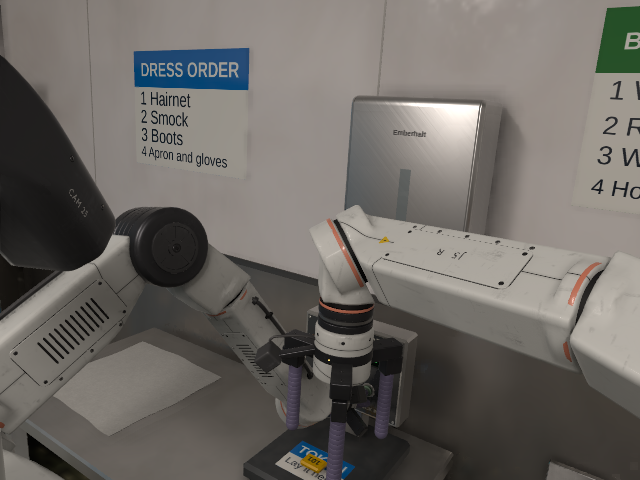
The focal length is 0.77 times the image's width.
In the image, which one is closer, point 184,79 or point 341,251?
point 341,251

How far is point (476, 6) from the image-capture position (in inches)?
40.15

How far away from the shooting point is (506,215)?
1056 mm

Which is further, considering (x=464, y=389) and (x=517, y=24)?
(x=464, y=389)

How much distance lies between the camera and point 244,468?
3.454 ft

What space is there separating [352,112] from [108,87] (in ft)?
3.503

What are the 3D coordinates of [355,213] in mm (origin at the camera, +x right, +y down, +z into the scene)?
(38, -28, 529)

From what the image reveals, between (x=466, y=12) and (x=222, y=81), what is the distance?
70.7cm

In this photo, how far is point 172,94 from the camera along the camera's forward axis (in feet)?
5.101

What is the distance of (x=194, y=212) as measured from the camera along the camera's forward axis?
5.222 feet

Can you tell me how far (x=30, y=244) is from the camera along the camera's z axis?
288 millimetres

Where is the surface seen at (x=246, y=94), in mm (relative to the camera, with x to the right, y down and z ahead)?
(-205, -406, 1390)

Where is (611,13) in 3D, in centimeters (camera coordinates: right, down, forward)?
(52.2, -40.6, 89.4)

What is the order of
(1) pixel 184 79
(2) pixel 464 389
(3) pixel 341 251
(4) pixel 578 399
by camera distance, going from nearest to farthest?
(3) pixel 341 251, (4) pixel 578 399, (2) pixel 464 389, (1) pixel 184 79

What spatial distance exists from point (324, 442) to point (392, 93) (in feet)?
2.677

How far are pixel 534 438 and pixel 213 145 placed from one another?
1.141m

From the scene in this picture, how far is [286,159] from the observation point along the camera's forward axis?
4.441 ft

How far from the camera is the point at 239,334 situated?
2.453 feet

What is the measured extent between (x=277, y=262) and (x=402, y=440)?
0.578m

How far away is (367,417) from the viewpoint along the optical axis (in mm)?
1174

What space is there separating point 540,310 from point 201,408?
1140mm

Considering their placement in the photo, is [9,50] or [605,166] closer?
[605,166]

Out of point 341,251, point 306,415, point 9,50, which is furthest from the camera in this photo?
point 9,50
